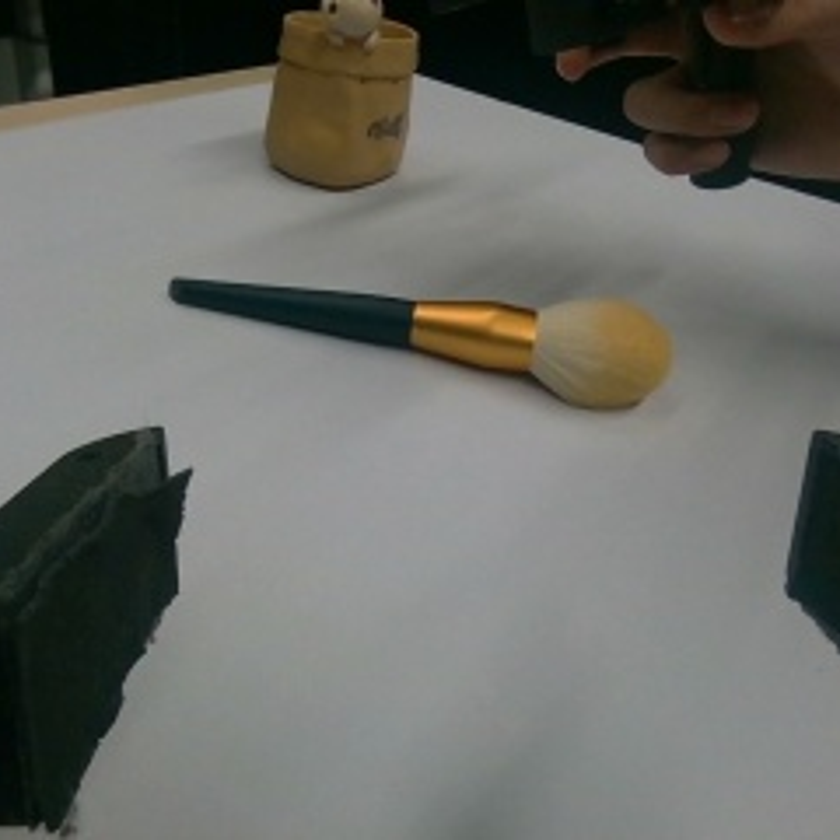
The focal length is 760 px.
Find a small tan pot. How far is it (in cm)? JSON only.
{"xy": [341, 103], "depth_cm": 39.1}
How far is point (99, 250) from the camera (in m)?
0.33
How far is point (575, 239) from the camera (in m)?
0.41
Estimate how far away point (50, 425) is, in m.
0.23
